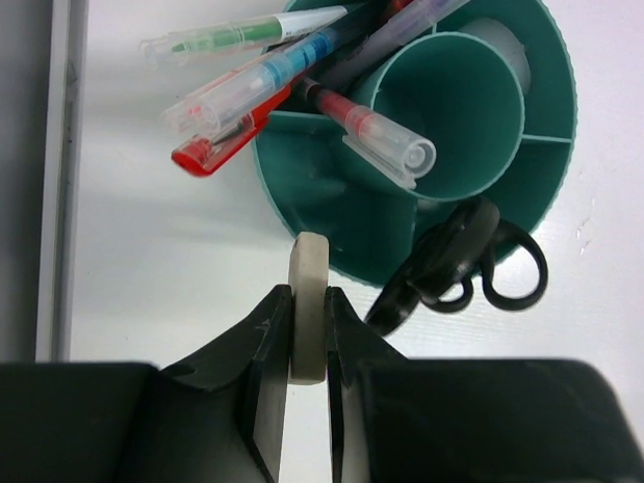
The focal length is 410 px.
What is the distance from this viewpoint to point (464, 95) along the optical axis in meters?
0.182

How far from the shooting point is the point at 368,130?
131 millimetres

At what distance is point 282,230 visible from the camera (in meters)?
0.270

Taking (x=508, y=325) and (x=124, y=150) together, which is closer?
(x=124, y=150)

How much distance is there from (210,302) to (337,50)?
175 mm

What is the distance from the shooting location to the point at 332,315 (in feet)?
0.361

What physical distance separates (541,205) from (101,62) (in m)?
0.254

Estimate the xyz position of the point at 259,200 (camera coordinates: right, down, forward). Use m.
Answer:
(-0.041, -0.026, 0.265)

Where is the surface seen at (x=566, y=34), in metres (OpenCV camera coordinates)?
(0.166, -0.141, 0.275)

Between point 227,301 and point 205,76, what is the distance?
14.4 centimetres

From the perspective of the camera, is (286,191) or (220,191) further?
(220,191)

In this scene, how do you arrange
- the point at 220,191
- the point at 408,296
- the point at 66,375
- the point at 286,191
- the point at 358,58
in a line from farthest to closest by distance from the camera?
the point at 220,191, the point at 286,191, the point at 358,58, the point at 408,296, the point at 66,375

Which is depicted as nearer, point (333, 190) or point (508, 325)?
point (333, 190)

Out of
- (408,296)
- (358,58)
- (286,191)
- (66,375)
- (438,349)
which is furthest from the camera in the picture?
(438,349)

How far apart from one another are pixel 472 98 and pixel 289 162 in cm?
10.5

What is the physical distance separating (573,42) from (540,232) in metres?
0.131

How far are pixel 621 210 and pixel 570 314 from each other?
0.087 meters

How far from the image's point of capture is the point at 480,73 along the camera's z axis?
6.44 inches

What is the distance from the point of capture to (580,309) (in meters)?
0.310

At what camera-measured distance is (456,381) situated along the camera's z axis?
0.033m

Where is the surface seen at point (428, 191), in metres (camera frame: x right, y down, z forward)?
(0.043, -0.020, 0.166)

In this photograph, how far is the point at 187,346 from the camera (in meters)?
0.275

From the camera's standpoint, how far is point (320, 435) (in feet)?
0.979
